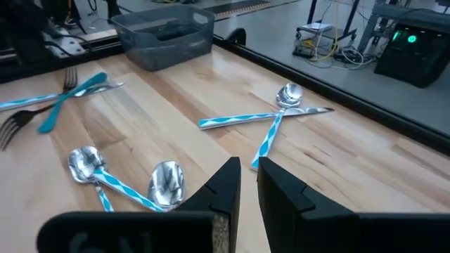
Q1. To push the knife near (213, 122) toward the dark fork near (17, 120), which side of the knife near (213, 122) does my hand go on, right or left, from the camera's view?
A1. right

Q2. If a zoomed-in crop is centered on the striped handle near (264, 147) and I want it on the spoon near (166, 190) instead, which way do I slide the crop, right or left?
A2. left

Q3. Someone behind the camera is looking at the spoon near (166, 190). Which way should they turn their head to see the striped handle near (264, 147), right or left?
A3. right

Q4. From the camera's viewpoint, should the dark fork near (17, 120) be moved left or right to close the sideways gap to the knife near (213, 122)?
A4. right

